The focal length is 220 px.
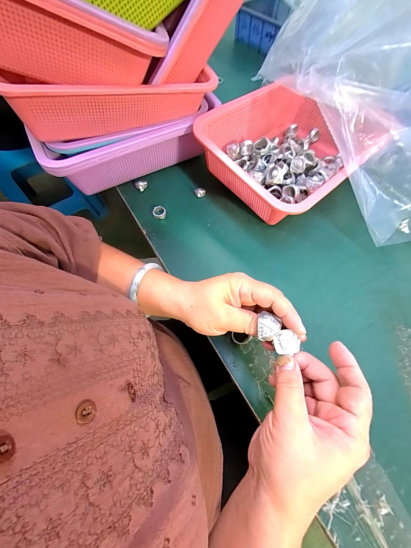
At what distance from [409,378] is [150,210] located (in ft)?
1.41

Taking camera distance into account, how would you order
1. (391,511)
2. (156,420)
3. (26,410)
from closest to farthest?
(26,410)
(156,420)
(391,511)

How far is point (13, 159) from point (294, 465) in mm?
1220

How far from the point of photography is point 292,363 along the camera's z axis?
0.640ft

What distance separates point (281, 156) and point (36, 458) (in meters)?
0.45

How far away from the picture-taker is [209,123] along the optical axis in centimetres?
36.1

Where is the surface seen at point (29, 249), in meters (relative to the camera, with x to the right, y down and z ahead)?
(-0.150, -0.021, 0.185)

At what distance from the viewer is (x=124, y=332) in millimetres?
198

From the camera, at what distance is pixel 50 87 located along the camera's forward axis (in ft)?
0.80

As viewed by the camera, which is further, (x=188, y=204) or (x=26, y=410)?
(x=188, y=204)

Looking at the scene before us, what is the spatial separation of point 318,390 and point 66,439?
0.19 m

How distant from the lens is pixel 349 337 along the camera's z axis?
11.82 inches

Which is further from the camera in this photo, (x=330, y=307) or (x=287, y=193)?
(x=287, y=193)

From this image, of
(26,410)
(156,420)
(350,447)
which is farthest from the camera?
(156,420)

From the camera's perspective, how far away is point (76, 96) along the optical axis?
0.851 ft

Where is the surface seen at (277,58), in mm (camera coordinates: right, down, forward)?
(132, -400, 418)

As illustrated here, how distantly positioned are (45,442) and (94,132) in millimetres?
365

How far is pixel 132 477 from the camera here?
5.68 inches

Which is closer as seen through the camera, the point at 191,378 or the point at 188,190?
the point at 191,378

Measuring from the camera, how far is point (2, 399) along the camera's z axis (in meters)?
0.12

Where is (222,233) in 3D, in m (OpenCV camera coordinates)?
(0.027, -0.067, 0.370)

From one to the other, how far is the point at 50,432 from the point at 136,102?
1.237 ft

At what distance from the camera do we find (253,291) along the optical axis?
20.9cm
